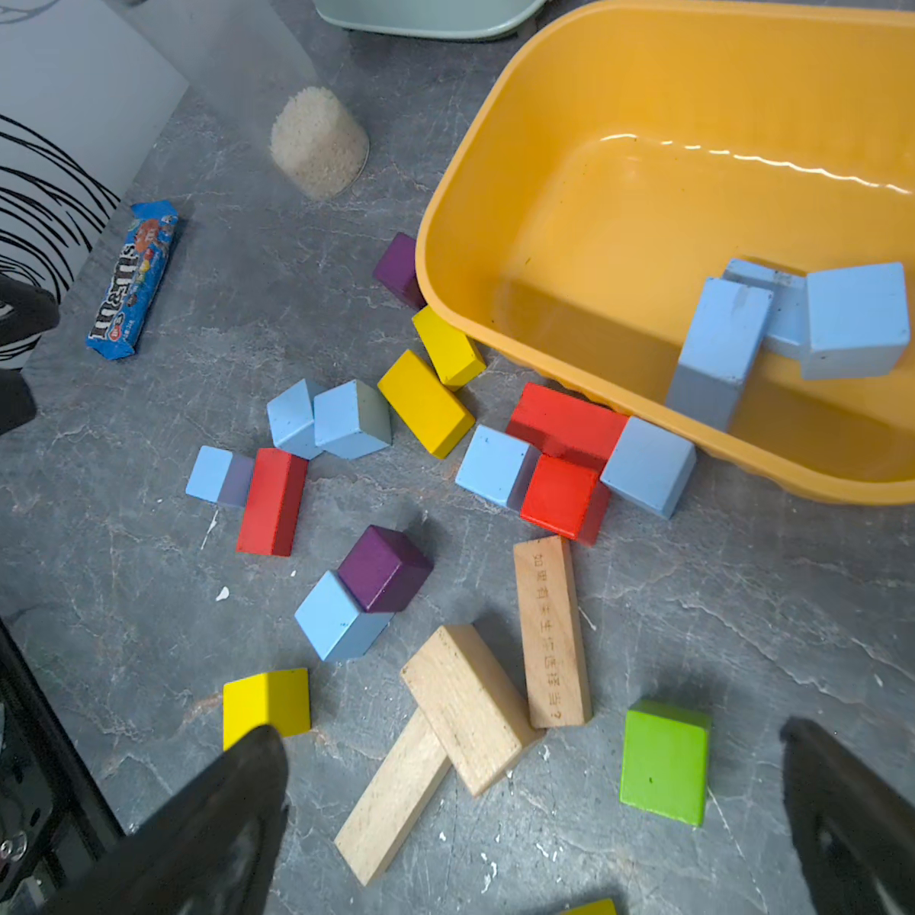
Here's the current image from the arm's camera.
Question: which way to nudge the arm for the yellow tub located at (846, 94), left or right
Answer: Right, as far as I can tell.

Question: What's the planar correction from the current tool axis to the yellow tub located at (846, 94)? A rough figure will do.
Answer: Go 0.13 m right and 0.12 m up.

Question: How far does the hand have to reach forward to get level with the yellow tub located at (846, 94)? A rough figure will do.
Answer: Something like 0.19 m.

